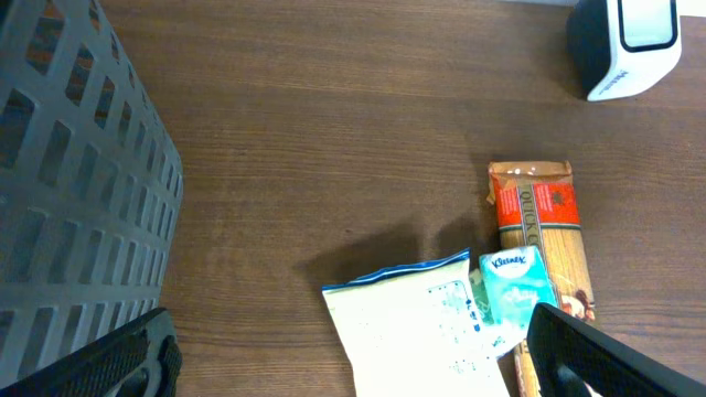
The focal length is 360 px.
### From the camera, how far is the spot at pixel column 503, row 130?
Approximately 414 millimeters.

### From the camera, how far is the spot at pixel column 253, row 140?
Approximately 383 millimeters.

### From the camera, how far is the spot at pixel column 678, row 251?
Approximately 394 millimeters.

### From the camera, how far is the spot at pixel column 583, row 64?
Approximately 430 millimeters.

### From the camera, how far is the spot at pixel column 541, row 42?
Approximately 453 millimeters.

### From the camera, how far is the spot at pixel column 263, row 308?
Approximately 339 millimeters.

